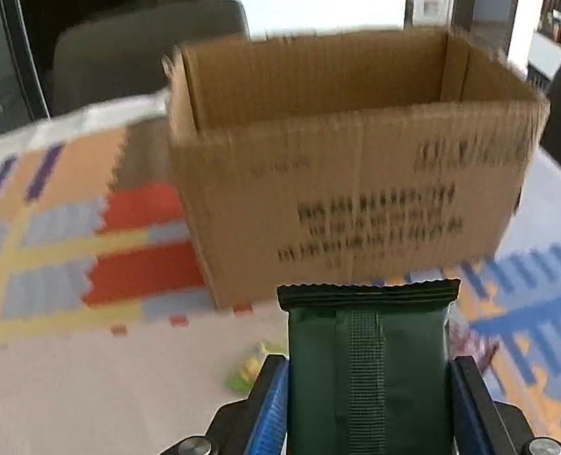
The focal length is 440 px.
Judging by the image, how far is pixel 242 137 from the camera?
8.67 inches

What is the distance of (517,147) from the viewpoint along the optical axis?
0.811 feet

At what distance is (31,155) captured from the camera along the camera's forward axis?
1.837ft

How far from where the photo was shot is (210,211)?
0.822ft

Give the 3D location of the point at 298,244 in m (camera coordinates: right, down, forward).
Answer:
(0.011, 0.011, 0.282)

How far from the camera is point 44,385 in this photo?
0.938 feet

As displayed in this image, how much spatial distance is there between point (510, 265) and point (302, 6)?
47.48 inches

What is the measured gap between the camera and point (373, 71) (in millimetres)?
353

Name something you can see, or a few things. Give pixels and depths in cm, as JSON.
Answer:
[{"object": "dark green packet", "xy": [370, 438], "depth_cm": 10.1}, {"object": "bench", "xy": [19, 377], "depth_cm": 29.2}]

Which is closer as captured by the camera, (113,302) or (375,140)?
(375,140)

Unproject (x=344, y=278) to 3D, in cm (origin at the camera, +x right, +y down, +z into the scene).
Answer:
(4.7, 3.8, 31.7)

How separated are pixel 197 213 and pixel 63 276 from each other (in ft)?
0.66

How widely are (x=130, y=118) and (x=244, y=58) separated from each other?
0.32m

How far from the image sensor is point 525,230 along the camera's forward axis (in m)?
0.36

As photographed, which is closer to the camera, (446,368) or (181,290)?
(446,368)

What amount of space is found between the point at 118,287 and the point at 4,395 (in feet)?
0.45

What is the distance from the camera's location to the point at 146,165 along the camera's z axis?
49.0cm

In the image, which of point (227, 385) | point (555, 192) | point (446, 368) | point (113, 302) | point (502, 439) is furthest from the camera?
point (555, 192)
